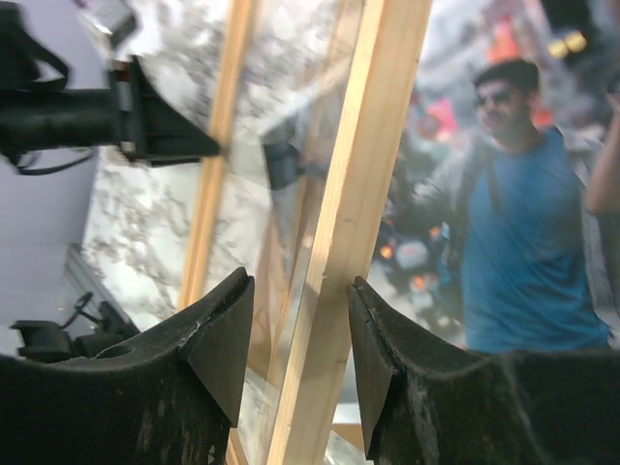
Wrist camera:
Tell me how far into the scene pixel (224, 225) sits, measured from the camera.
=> About 437 millimeters from the camera.
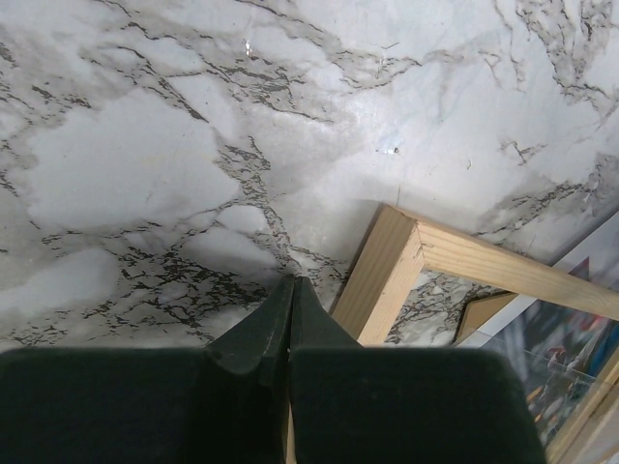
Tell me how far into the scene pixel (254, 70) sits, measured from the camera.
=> About 115 millimeters from the camera.
